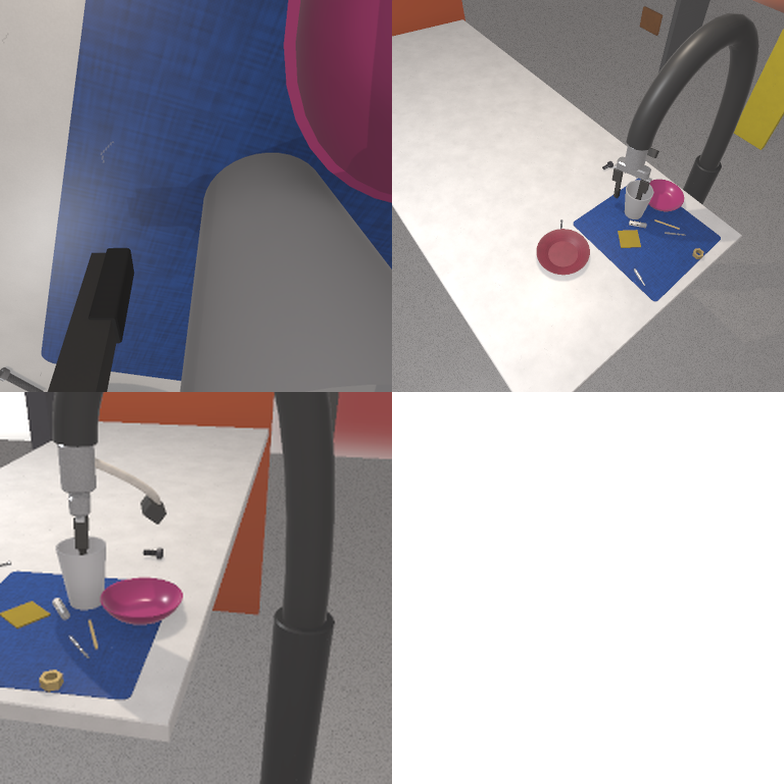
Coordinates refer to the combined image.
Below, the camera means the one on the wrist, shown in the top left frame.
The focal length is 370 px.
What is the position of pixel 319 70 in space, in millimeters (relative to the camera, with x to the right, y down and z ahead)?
(38, -39, 116)

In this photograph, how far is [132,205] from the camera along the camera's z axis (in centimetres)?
17.0

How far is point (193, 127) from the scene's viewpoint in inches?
5.75

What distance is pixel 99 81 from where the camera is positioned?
0.439 ft

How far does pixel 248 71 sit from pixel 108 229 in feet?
0.319

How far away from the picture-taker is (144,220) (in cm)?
17.6

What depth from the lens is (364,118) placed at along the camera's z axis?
131 millimetres

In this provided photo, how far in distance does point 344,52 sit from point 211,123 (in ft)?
0.171

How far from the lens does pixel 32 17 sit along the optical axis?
0.397 ft

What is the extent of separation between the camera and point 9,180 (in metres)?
0.160

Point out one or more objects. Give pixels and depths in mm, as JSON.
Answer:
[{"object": "cup", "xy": [302, 295], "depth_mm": 87}, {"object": "bolt", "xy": [17, 380], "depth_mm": 260}]

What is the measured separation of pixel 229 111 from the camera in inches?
5.60

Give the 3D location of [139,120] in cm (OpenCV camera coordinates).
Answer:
(-2.2, -2.9, 14.4)
